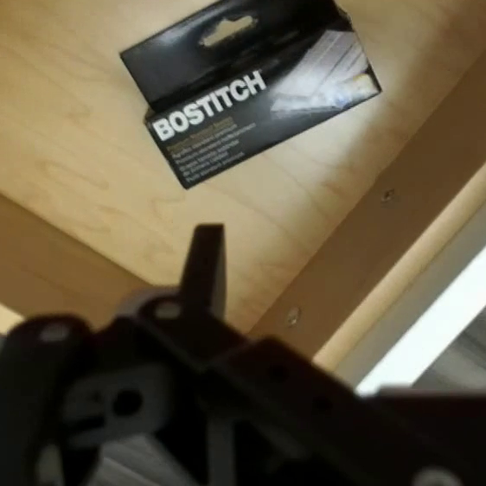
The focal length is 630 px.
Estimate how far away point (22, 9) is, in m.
0.32
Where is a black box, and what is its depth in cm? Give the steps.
Location: (256, 69)
Edge pixels: (146, 122), (349, 20)
Apparent size = √((349 − 146)² + (122 − 20)²) = 227 px
Real size ≈ 10.7 cm
Depth = focal length × real size / apparent size = 630 × 10.7 / 227 = 29.7 cm
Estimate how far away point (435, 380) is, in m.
1.26
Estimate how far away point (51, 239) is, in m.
0.34
